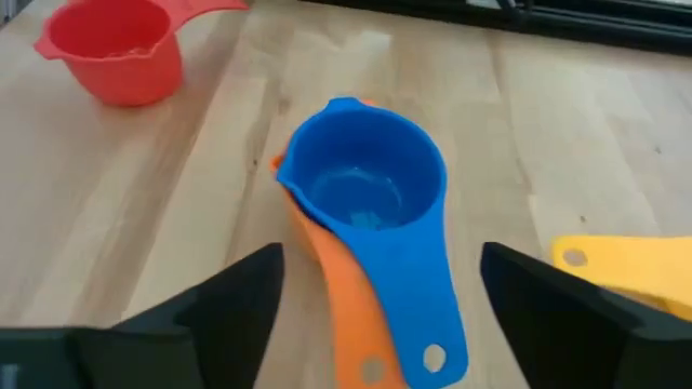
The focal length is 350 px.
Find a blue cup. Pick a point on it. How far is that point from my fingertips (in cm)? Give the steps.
Where the fingertips would meet: at (381, 256), depth ≈ 10.9 cm
Blue cup: at (361, 173), depth ≈ 21.7 cm
Forward = object depth - fingertip depth = 21.7 - 10.9 = 10.8 cm
Right of the fingertips ≈ -0.2 cm
Down from the fingertips ≈ -3.3 cm
Total distance = √(forward² + right² + down²) = √(10.8² + (-0.2)² + (-3.3)²) = 11.3 cm
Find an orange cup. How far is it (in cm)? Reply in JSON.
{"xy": [369, 371], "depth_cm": 13.6}
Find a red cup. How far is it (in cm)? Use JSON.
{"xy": [109, 36], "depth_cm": 24.9}
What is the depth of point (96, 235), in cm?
19.4
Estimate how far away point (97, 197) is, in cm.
20.7
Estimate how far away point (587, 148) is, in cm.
27.4
